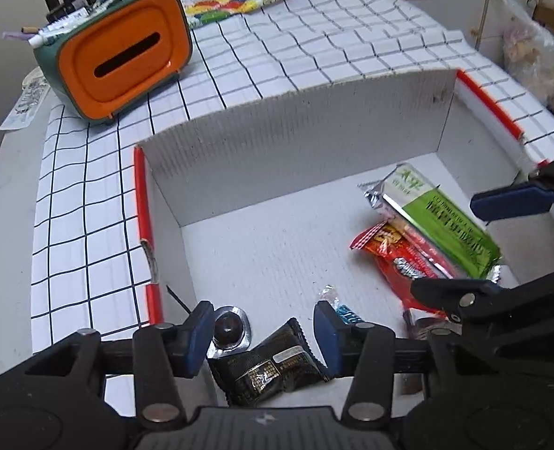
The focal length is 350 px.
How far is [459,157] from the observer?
305mm

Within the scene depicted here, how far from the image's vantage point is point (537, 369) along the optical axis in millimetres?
63

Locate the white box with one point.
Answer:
(315, 138)

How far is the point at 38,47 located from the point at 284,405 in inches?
18.96

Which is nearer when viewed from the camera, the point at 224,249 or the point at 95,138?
the point at 224,249

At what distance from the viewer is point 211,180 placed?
29.0 centimetres

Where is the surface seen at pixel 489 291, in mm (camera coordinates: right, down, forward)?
(82, 25, 116)

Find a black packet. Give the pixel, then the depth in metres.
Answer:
[268, 370], 0.215 metres

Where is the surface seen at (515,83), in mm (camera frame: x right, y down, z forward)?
(370, -216, 415)

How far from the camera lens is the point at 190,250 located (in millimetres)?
308

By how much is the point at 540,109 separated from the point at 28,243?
27.52 inches

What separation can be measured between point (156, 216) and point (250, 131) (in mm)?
96

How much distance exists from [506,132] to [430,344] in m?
0.221

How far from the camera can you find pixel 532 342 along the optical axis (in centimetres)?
8.0

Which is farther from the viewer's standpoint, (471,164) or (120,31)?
(120,31)

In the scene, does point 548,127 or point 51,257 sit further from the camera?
point 548,127

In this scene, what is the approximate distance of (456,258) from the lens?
0.741 feet

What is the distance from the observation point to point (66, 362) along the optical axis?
7.8 centimetres

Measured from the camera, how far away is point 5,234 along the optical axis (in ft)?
1.132
